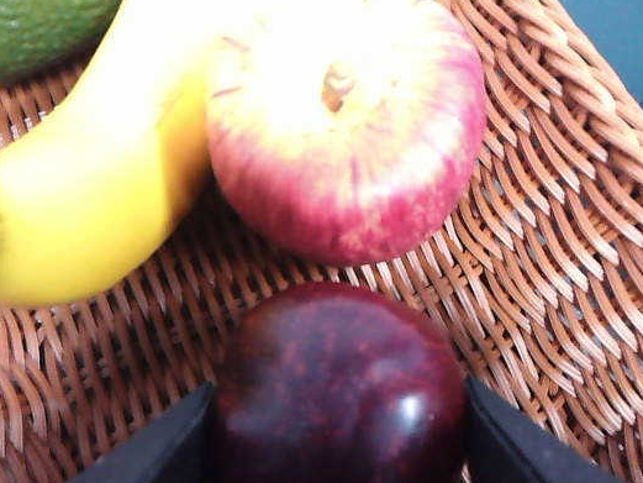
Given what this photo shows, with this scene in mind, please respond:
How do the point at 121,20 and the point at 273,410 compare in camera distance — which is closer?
the point at 273,410

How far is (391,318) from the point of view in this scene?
109mm

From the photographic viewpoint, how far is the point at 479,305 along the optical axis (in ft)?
0.560

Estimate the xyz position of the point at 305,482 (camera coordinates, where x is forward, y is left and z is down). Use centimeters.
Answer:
(9.3, 0.3, 4.0)

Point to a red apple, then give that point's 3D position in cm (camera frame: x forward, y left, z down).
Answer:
[344,113], at (12.5, -0.5, -2.8)

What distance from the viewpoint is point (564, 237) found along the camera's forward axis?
14.5 centimetres

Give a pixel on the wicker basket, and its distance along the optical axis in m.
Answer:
(580,247), 0.142 m

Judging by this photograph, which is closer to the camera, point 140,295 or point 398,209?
point 398,209

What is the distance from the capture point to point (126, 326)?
17.0 centimetres

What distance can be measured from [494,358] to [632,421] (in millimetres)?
39

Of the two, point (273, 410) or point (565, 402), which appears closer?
point (273, 410)

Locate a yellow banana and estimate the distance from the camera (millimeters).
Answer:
(85, 188), 121 millimeters

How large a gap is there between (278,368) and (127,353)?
0.083m

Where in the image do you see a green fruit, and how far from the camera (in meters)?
(24, 6), 0.167 meters

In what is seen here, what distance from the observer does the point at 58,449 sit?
153 millimetres

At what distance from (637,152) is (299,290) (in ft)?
0.271

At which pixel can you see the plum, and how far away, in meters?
(340, 415), 0.095 meters

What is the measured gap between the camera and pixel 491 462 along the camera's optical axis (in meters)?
0.096

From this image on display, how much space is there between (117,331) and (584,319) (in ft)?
0.437

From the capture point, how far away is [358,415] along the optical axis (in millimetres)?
94

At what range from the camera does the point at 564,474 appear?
0.080 metres

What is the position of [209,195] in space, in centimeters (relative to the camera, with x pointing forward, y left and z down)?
(18.3, 3.6, -1.5)
